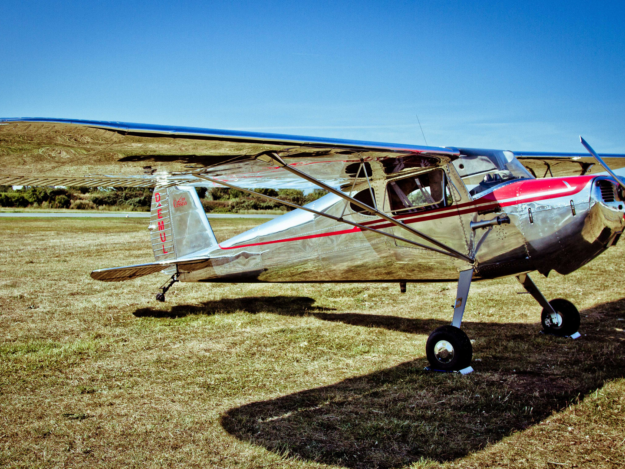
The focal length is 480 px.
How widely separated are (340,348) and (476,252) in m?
1.96

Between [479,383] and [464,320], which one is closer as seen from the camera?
[479,383]

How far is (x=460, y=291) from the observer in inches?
208

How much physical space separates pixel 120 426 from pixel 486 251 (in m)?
3.91

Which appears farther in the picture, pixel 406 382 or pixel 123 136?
pixel 406 382

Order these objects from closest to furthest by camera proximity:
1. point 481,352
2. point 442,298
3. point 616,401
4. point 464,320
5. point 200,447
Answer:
point 200,447 → point 616,401 → point 481,352 → point 464,320 → point 442,298

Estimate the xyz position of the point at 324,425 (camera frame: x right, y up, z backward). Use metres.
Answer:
(0.09, -1.50, -3.76)

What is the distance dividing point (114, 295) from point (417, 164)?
6.38m

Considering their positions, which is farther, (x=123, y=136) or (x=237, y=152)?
(x=237, y=152)

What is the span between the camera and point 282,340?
6132 millimetres

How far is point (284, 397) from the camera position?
433cm

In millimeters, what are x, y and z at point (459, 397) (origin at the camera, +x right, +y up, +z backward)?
(1302, -1442, -4275)

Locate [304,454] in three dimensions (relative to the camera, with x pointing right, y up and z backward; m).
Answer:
(-0.05, -1.52, -3.31)

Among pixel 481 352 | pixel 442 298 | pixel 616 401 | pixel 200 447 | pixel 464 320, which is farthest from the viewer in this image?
pixel 442 298

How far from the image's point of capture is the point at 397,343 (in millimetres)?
6054

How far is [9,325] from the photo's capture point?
21.6 ft

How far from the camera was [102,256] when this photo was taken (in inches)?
539

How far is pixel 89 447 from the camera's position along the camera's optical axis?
3383mm

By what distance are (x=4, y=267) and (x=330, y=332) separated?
9.17 m

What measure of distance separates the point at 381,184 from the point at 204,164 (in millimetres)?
2135

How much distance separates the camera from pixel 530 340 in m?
6.05

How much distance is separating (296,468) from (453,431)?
1285 millimetres

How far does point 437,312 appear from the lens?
7795 mm
